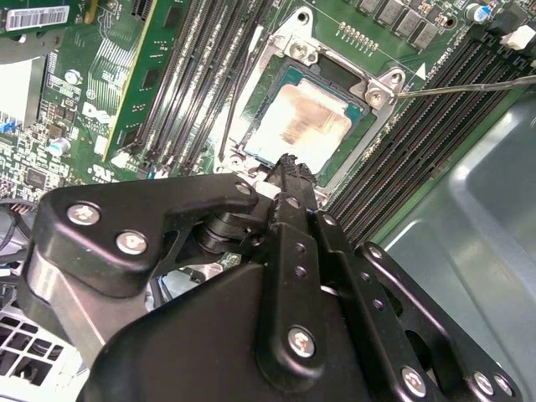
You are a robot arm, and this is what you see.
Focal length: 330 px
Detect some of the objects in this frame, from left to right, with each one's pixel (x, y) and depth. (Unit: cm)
1. green computer motherboard: [131, 90]; 14.9 cm
2. green RAM module: [164, 19]; 13.9 cm
3. black memory slot: [167, 131]; 18.8 cm
4. black memory slot: [182, 127]; 18.7 cm
5. black memory slot: [185, 60]; 16.7 cm
6. black memory slot: [193, 153]; 19.7 cm
7. black memory slot: [247, 16]; 15.7 cm
8. black memory slot: [417, 146]; 18.8 cm

